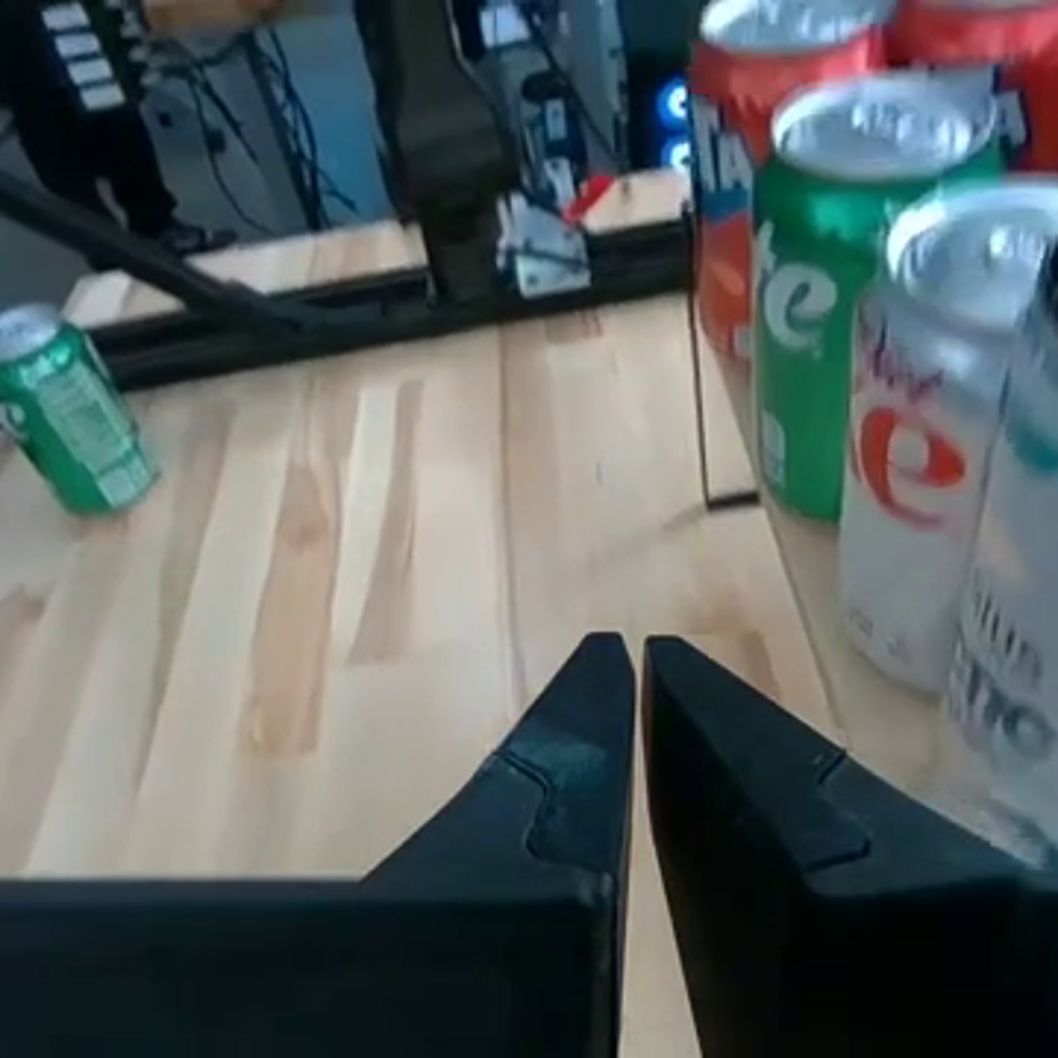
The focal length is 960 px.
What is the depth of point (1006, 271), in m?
0.191
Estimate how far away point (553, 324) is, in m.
0.675
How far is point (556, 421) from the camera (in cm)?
59.8
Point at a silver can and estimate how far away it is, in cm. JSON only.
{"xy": [968, 239], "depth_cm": 19.9}
